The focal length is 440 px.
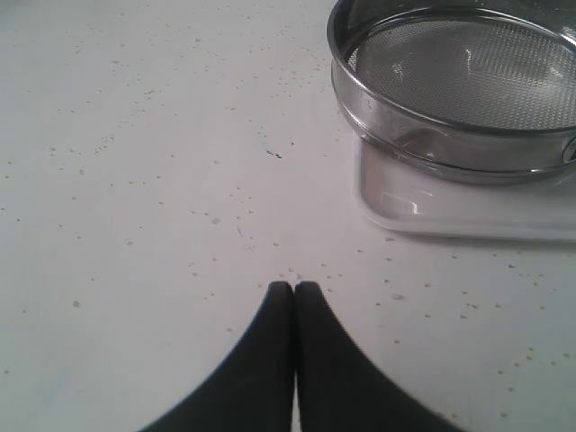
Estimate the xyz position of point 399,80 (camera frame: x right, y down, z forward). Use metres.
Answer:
(0.086, -0.088, 0.339)

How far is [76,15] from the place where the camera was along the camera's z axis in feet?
1.585

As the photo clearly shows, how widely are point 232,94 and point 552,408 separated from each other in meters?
0.297

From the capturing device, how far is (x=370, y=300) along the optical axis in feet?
0.791

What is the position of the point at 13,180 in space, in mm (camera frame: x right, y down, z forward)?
(-198, -11, 325)

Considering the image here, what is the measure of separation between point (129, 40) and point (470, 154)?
1.135 feet

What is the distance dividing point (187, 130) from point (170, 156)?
2.8cm

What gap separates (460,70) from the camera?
0.341 metres

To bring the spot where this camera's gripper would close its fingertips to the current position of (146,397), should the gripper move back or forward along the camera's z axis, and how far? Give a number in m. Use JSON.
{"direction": "forward", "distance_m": 0.098}

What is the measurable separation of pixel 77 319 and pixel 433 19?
358 millimetres

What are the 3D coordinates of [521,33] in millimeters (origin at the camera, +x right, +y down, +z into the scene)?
(192, -133, 366)

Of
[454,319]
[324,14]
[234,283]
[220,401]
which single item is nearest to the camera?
[220,401]

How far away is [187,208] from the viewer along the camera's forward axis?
29.4cm

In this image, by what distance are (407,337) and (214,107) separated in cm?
23.1

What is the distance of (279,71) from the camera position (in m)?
0.385

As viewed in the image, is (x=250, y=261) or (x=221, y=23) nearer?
(x=250, y=261)

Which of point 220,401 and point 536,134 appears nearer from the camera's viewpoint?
point 220,401

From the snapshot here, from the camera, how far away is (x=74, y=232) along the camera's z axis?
0.289m

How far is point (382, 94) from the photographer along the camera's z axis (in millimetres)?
256

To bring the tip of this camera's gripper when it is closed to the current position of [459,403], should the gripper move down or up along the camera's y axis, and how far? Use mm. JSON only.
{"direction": "down", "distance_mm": 63}

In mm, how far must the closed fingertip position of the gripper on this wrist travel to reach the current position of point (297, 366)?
28

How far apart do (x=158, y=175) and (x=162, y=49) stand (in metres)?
0.167

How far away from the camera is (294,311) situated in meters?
0.097

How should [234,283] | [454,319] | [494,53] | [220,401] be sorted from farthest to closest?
[494,53], [234,283], [454,319], [220,401]

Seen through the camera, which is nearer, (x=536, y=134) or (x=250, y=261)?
(x=536, y=134)

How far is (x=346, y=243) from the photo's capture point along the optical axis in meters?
0.266

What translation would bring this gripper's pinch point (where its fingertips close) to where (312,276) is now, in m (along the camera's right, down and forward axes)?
(0.013, 0.014, 0.134)
